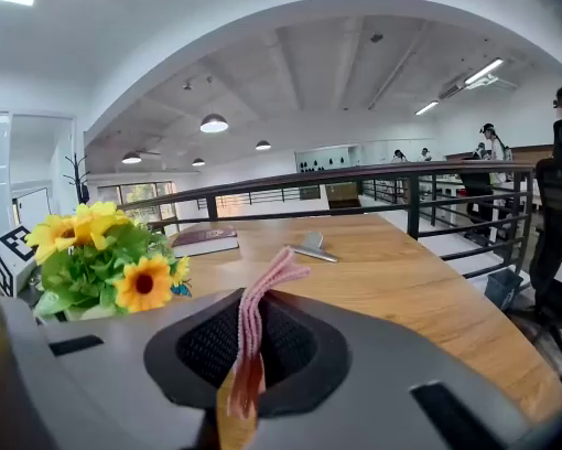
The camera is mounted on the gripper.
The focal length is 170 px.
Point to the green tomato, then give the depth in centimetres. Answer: The camera can't see the green tomato from here.
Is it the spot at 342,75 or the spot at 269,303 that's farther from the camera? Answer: I think the spot at 342,75.
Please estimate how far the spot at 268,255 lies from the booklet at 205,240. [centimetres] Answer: 20.8cm
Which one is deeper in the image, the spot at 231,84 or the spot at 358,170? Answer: I think the spot at 231,84.
